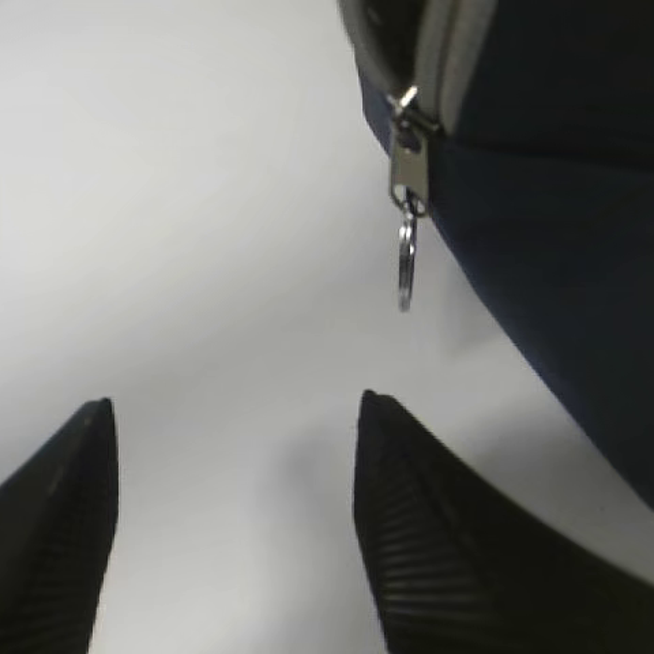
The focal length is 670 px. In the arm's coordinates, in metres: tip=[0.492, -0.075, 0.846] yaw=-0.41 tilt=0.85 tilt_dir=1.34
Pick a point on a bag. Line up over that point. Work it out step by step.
Bag: at (519, 116)
Going straight down, the gripper lands at: (284, 499)
Offset right in the image ≈ 0.048 m
Offset up in the image ≈ 0.035 m
Image right, in the arm's axes = (cos(yaw), sin(yaw)) = (cos(-0.41), sin(-0.41)) = (0.917, -0.399)
Image up, in the arm's axes = (-sin(yaw), cos(yaw)) = (0.399, 0.917)
Move = offset right × image right + offset up × image up = 0.048 × (0.917, -0.399) + 0.035 × (0.399, 0.917) = (0.058, 0.013) m
New position = tip + move = (0.492, -0.075) + (0.058, 0.013) = (0.550, -0.062) m
Length of the move = √(0.058² + 0.013²) = 0.059 m
Lined up already (within 0.02 m)? 0.059 ≥ 0.02, so no
